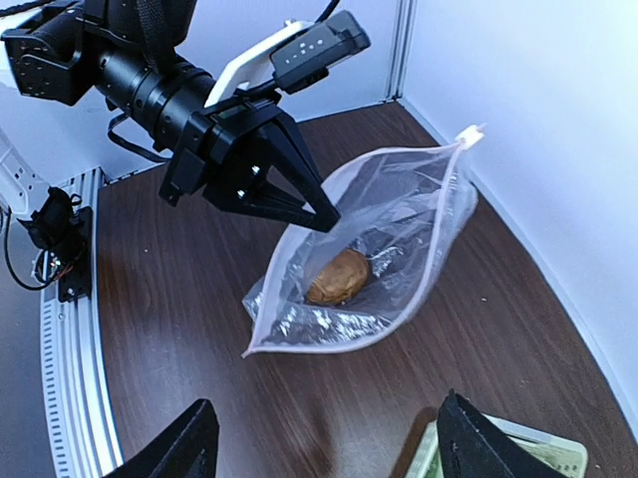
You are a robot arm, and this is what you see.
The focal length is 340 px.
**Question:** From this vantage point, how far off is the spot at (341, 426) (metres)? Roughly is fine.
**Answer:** 0.37 m.

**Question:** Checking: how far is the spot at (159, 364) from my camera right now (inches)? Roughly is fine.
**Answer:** Around 16 in.

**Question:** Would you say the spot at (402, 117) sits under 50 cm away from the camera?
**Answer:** No

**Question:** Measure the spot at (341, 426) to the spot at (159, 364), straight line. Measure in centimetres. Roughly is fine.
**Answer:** Approximately 26 cm.

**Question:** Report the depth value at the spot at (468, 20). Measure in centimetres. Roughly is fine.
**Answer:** It's about 49 cm away.

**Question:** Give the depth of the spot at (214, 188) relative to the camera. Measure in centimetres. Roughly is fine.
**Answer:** About 21 cm.

